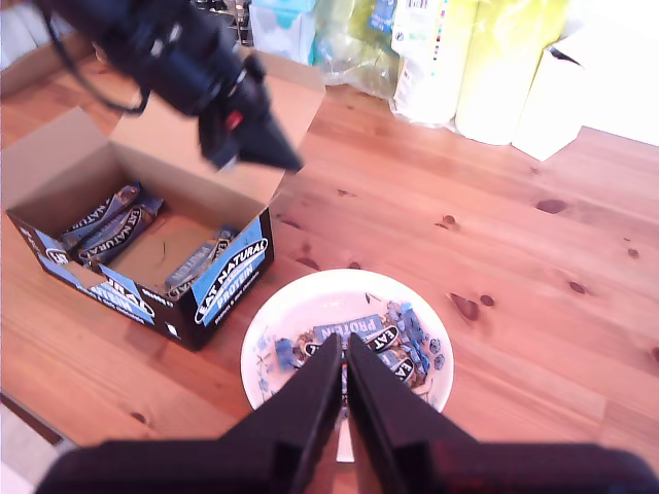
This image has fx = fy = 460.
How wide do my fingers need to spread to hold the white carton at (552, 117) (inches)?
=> roughly 2.9 inches
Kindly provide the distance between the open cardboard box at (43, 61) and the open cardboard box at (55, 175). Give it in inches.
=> roughly 18.8 inches
